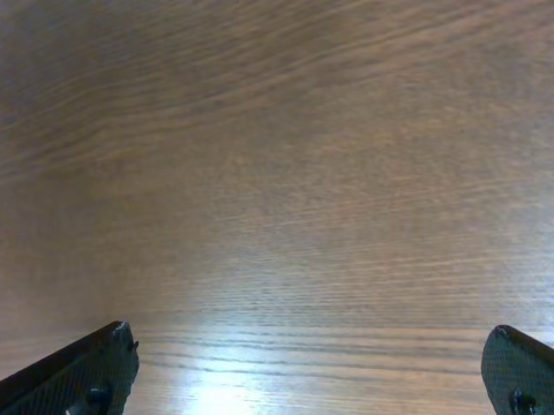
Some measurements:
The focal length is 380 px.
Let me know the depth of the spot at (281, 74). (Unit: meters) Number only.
0.20
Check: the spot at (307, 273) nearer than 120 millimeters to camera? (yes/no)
no
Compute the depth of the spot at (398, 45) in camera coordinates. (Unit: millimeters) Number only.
172
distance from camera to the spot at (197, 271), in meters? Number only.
0.26
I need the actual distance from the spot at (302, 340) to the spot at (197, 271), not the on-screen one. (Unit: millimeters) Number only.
83
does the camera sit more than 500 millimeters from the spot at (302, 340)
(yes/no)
no
